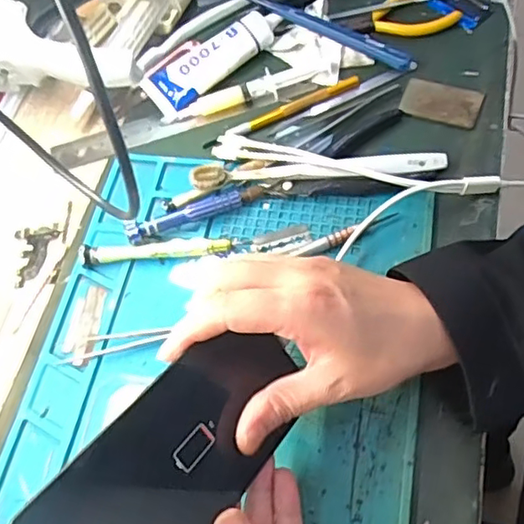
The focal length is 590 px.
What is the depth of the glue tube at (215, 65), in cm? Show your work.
Edge pixels: (153, 102), (266, 16)
Actual size across the view ≈ 11.8 cm
Apparent size = √((266 - 153)² + (102 - 16)²) = 142 px
Depth = focal length · actual size / apparent size = 590 · 11.8 / 142 = 49.0 cm
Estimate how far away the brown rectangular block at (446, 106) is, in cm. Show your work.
Edge pixels: (402, 94), (480, 112)
Actual size across the view ≈ 6.3 cm
Apparent size = √((480 - 402)² + (112 - 94)²) = 80 px
Depth = focal length · actual size / apparent size = 590 · 6.3 / 80 = 46.5 cm
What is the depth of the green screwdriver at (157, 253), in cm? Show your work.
Edge pixels: (81, 256), (233, 244)
Actual size across the view ≈ 10.8 cm
Apparent size = √((233 - 81)² + (256 - 244)²) = 152 px
Depth = focal length · actual size / apparent size = 590 · 10.8 / 152 = 41.9 cm
